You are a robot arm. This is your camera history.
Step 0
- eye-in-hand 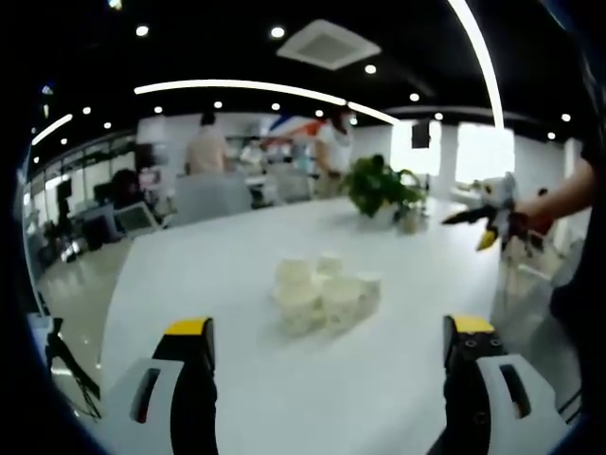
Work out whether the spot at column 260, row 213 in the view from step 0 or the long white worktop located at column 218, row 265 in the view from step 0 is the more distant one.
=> the spot at column 260, row 213 in the view from step 0
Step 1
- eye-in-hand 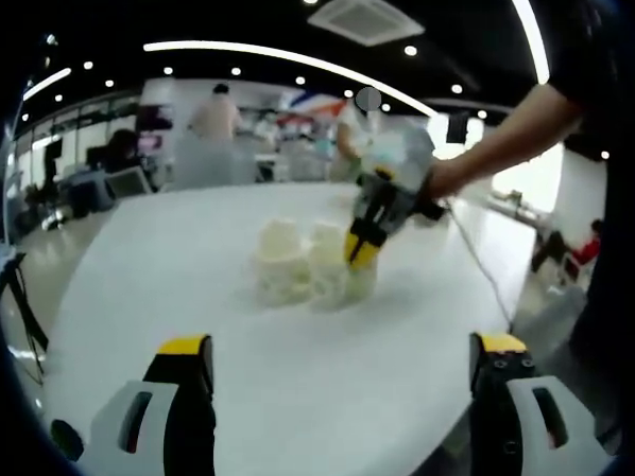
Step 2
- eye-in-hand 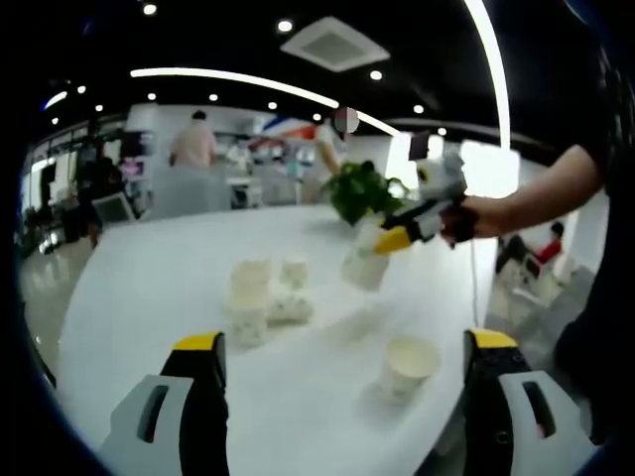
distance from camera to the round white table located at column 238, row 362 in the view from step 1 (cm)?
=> 22.8 cm
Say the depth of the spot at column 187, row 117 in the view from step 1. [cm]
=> 360.8 cm
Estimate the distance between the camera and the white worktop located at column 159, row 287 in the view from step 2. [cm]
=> 34.6 cm
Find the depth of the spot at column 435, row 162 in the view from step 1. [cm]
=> 26.9 cm
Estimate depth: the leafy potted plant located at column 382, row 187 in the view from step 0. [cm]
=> 78.0 cm
